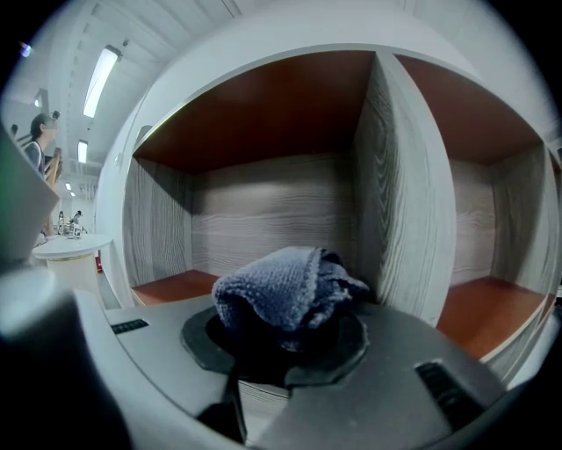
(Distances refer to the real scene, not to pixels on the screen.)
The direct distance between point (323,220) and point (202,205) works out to 228 mm.
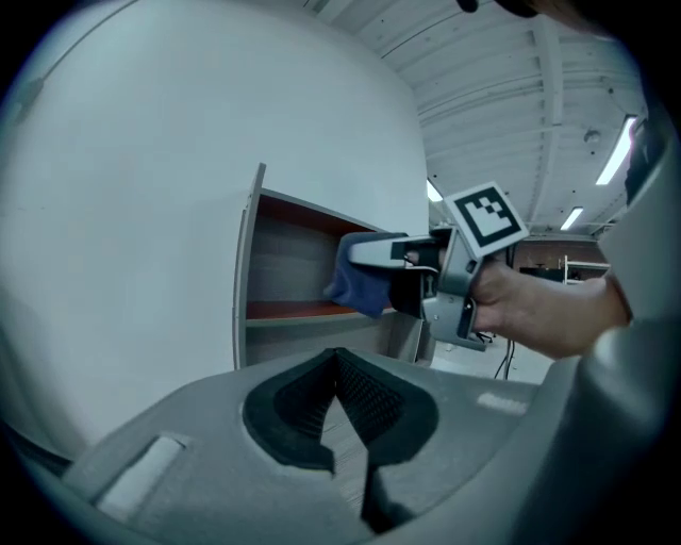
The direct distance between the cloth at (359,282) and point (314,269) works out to 279 mm.
